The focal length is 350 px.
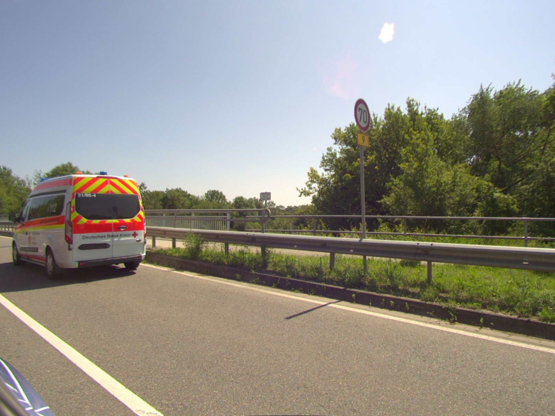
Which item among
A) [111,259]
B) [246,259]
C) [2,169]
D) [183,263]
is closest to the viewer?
[111,259]

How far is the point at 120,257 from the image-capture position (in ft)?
23.1

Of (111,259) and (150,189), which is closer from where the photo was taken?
(111,259)

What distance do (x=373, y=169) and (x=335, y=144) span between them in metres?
5.88

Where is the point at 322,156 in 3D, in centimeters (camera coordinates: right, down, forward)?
(400, -441, 3053)

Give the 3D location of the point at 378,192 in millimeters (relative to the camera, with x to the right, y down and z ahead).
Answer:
(6849, -986, 23185)

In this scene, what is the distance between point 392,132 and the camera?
80.3 feet

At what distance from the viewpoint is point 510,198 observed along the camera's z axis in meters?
15.8

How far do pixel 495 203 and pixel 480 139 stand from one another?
7.84 metres

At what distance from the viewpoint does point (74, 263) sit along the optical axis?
6803mm

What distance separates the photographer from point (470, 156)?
23180 millimetres

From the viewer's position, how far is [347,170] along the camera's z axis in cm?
2972

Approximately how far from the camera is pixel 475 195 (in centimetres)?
1646

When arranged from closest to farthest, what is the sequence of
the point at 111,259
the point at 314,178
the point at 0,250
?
1. the point at 111,259
2. the point at 0,250
3. the point at 314,178

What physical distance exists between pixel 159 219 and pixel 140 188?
76 centimetres

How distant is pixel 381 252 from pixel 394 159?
20719mm

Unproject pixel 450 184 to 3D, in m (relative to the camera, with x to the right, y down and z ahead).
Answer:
(8.35, -1.11, 16.39)

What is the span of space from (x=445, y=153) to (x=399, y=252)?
949 inches

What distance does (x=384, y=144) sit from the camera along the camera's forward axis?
27.3 m

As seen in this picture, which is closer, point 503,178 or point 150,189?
point 150,189

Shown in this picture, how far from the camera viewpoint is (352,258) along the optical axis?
8176mm

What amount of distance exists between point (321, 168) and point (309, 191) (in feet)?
18.2

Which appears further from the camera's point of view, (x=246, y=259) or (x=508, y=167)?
(x=508, y=167)
